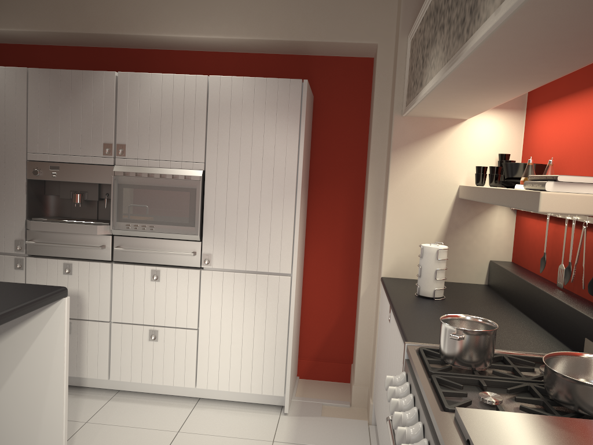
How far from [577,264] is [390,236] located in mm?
1204

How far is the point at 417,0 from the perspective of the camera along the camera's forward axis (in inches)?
128

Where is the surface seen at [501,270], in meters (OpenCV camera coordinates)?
(1.23, 0.31, 3.09)

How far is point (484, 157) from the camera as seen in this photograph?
329cm

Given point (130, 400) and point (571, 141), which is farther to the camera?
point (130, 400)

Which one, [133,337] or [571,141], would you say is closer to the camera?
[571,141]

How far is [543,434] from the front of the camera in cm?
131

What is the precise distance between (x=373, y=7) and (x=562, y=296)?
2.28 metres

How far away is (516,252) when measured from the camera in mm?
3250

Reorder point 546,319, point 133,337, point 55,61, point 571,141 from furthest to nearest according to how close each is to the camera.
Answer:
point 55,61 → point 133,337 → point 571,141 → point 546,319

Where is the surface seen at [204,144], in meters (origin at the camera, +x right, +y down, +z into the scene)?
(-0.61, -0.50, 3.42)

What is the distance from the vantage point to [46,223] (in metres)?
3.50

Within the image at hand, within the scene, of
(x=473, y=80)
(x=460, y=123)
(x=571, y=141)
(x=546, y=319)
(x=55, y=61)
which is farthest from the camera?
(x=55, y=61)

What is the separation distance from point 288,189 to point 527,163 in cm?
148

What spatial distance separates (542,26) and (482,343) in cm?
102

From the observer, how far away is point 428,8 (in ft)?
8.38

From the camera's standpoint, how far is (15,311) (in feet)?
7.10

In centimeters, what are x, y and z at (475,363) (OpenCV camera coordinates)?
(61, 50, 177)

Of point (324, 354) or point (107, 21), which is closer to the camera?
point (107, 21)

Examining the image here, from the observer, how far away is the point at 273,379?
3510 mm

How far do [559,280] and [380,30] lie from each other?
80.1 inches

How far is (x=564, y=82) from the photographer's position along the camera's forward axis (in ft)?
8.86

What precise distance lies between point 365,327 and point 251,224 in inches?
44.8
